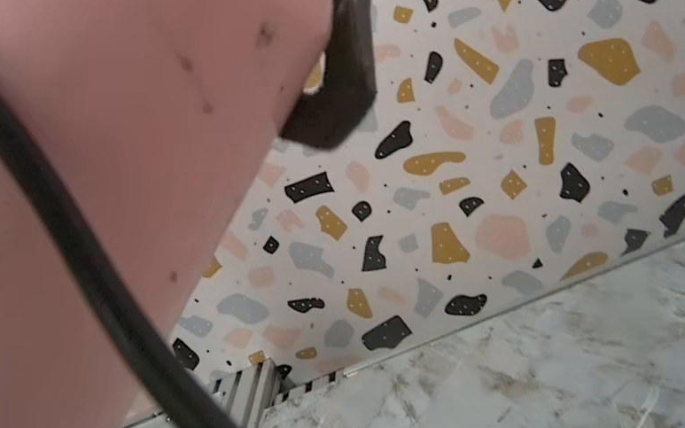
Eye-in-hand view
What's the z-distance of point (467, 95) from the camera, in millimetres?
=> Point (467, 95) sits about 627 mm away.
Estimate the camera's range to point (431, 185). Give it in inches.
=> It's roughly 26.1 in from the lens.
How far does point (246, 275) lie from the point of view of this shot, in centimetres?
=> Maybe 71.4 cm.
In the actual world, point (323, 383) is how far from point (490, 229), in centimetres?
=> 24.5 cm or so.
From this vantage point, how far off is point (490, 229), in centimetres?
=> It's roughly 67.7 cm from the lens.
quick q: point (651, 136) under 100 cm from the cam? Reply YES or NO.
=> YES
